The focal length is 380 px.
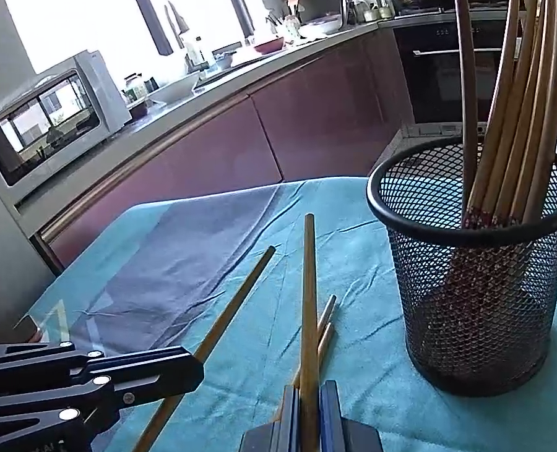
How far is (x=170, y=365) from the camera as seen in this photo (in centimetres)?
15.3

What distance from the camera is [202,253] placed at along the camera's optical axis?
0.358 meters

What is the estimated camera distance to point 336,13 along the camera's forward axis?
230.9cm

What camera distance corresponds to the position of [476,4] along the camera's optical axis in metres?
1.773

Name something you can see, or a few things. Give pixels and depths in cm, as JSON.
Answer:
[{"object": "microwave", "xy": [56, 122], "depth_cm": 78.5}]

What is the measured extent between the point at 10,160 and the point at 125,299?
642 millimetres

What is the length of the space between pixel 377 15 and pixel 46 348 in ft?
8.872

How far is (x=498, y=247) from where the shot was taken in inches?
4.04

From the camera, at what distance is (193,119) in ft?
3.023

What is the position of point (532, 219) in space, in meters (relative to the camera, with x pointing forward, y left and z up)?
(0.133, -0.104, 0.007)

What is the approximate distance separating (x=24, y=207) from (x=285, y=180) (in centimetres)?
80.5

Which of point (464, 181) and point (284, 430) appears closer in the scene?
point (284, 430)

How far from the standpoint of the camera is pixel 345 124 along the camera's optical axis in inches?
65.80

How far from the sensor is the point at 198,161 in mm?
928

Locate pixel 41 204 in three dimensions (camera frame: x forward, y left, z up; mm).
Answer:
(604, 434, 61)

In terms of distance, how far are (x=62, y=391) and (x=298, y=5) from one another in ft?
8.233
